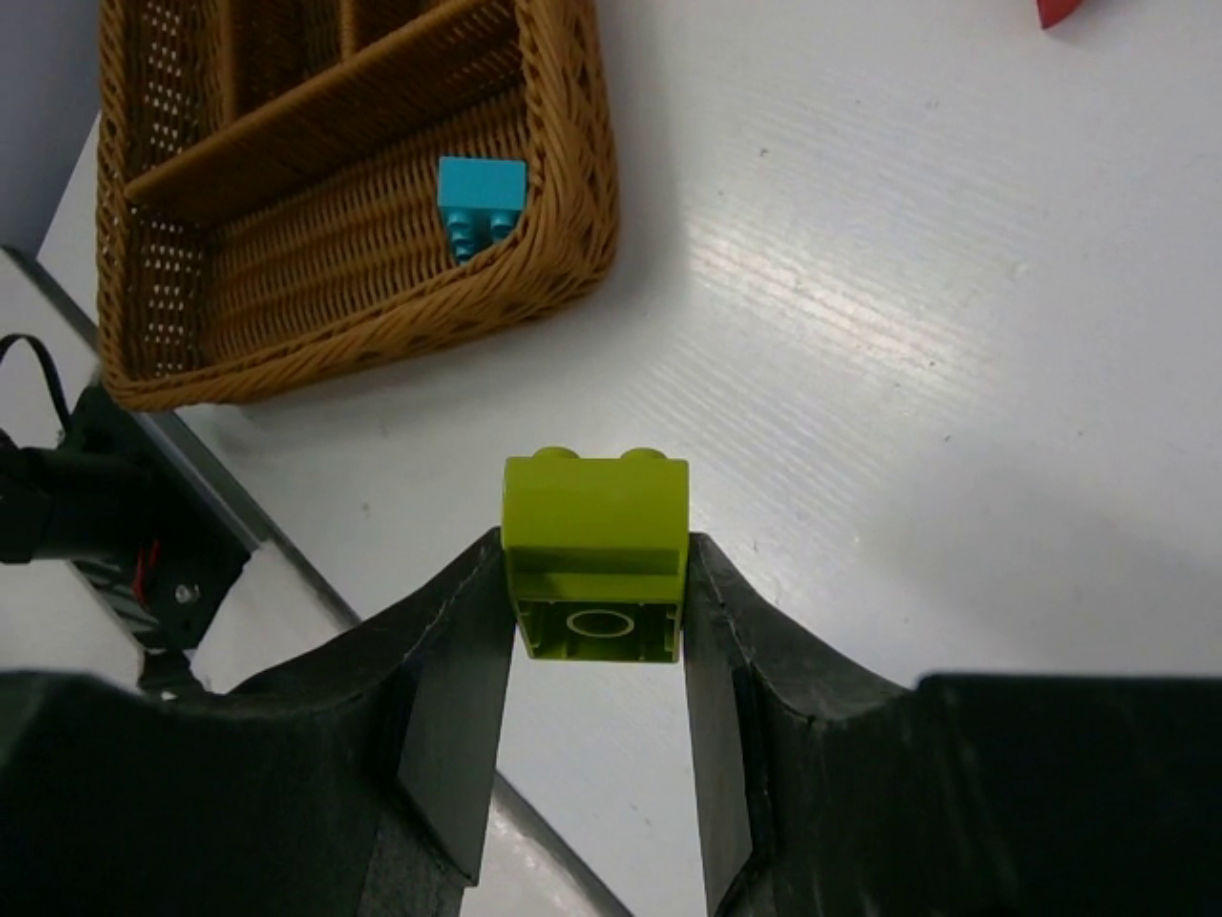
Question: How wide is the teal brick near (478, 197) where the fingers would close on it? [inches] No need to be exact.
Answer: 1

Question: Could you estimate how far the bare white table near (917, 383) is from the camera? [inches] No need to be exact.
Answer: 10

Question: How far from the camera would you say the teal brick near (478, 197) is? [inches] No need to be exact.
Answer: 11

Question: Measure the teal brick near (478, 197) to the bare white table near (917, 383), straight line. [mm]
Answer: 171

